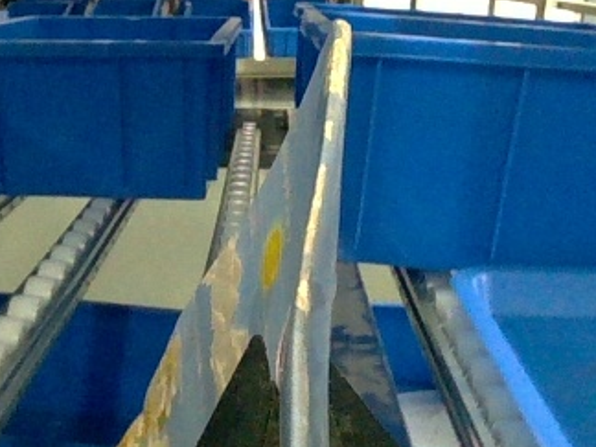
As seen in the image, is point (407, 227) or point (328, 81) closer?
point (328, 81)

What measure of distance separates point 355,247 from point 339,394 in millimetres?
464

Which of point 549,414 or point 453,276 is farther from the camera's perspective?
point 453,276

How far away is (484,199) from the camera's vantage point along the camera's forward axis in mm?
536

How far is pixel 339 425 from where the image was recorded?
0.080 meters

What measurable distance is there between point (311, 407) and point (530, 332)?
1.529 feet

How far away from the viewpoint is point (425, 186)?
53.0 cm

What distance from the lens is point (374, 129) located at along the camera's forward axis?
1.679ft

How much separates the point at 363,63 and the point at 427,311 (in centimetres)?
18.5

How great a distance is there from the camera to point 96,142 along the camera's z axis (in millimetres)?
746

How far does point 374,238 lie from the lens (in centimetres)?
54.3

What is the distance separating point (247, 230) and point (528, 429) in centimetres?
29.3

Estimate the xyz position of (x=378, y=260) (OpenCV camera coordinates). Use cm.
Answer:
(5.7, 2.7, 55.1)

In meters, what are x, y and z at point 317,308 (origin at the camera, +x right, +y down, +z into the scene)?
(0.002, 0.010, 0.091)

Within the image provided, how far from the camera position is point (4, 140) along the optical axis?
0.737m

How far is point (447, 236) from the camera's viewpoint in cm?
54.5

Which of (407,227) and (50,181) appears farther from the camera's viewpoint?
(50,181)

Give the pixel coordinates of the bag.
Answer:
(284, 227)
